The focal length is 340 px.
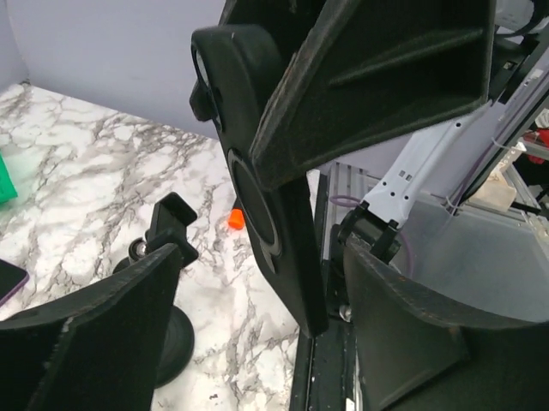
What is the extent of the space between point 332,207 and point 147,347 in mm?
613

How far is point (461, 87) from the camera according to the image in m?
0.112

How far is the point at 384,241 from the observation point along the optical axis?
1.518 ft

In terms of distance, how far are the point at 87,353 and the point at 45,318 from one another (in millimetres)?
13

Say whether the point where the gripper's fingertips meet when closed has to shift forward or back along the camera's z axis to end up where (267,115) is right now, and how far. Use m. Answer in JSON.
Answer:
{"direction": "back", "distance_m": 0.048}

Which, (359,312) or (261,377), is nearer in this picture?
(359,312)

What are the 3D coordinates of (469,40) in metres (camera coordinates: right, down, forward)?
(0.058, -0.051, 0.100)

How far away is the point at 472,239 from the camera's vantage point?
0.731 m

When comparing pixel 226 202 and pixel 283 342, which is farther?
pixel 226 202

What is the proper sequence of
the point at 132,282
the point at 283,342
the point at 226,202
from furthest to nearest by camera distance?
the point at 226,202 > the point at 283,342 > the point at 132,282

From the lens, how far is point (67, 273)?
1.523 ft

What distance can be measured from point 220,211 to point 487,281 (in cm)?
53.2

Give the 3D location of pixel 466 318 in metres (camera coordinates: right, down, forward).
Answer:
(0.038, 0.022, 0.066)

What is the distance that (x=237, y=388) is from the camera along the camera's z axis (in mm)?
413

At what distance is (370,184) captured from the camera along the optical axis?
2.585 ft

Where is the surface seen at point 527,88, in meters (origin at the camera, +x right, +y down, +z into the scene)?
(0.457, -0.222, 0.609)

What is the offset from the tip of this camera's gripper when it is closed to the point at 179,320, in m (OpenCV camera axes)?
(-0.122, 0.128, 0.293)

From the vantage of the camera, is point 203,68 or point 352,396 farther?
point 352,396

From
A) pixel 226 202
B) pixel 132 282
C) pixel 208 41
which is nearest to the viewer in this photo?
pixel 132 282

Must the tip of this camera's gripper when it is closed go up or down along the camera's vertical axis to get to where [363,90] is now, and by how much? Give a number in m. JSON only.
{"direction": "up", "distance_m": 0.056}

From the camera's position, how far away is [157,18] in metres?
0.648

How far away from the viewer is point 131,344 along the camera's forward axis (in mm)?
99

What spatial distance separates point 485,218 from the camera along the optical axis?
79.7 centimetres

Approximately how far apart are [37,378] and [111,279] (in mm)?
42

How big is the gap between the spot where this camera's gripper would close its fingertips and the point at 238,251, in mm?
420

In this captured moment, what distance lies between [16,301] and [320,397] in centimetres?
40.5

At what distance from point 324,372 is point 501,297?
40.2 cm
